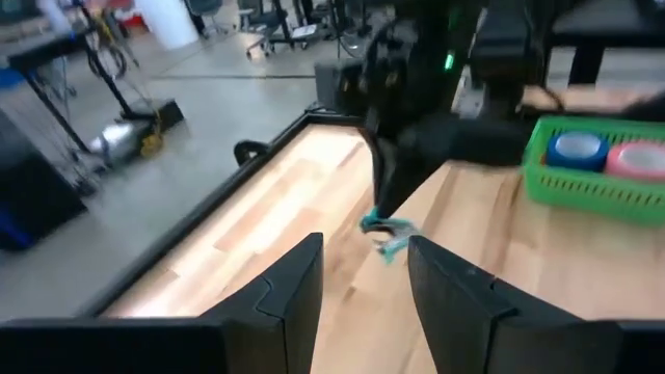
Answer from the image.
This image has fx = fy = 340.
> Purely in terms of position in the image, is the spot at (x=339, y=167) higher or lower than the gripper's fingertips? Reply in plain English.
The spot at (x=339, y=167) is higher in the image.
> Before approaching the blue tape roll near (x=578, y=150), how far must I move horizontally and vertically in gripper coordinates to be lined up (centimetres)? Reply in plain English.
To center the blue tape roll near (x=578, y=150) on the tool axis, the gripper moves 27.5 cm to the right and 3.4 cm down.
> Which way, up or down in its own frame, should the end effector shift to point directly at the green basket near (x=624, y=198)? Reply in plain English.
To aim directly at the green basket near (x=624, y=198), the end effector must shift, in its own frame, down.
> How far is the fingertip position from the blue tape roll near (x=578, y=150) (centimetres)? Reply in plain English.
Right now, the blue tape roll near (x=578, y=150) is 40.2 cm from the gripper tips.
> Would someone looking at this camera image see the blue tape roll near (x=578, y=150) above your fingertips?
Yes.
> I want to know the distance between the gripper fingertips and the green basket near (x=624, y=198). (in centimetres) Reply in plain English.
Measured from the fingertips, the green basket is 38.0 cm away.
